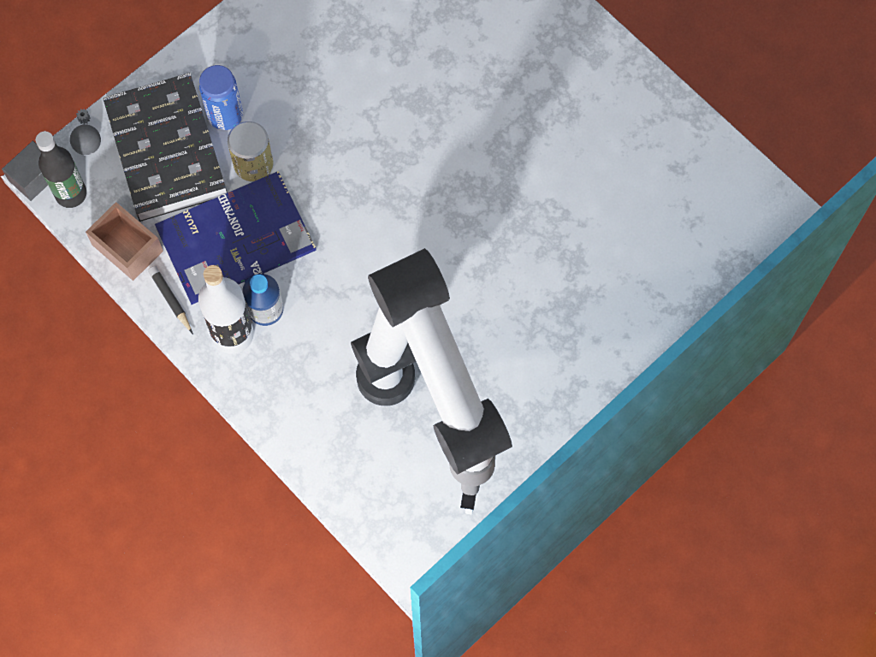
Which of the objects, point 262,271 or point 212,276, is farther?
point 262,271

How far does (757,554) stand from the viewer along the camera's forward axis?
12.300ft

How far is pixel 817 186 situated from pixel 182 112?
5.037ft

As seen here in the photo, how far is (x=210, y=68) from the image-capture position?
10.467 feet

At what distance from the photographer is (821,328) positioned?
391.7 cm

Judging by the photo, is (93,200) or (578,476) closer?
(578,476)

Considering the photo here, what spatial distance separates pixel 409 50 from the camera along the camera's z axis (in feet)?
11.037

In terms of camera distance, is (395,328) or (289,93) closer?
(395,328)

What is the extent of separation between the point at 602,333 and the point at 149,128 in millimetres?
917

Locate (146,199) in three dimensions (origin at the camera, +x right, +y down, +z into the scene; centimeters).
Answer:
(-53.1, -23.5, 322.3)

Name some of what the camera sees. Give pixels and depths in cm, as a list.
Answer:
- book (236, 234): 322.4 cm
- marker (168, 296): 318.0 cm

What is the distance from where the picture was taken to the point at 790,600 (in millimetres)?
3717

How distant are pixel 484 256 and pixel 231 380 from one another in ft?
1.677

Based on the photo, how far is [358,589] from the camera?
3.724m

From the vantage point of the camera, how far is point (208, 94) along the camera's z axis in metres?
3.176

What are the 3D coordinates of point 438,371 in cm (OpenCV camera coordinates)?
(0.1, 6.0, 243.8)

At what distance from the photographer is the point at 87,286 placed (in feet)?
12.956

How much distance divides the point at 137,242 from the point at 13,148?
967 millimetres
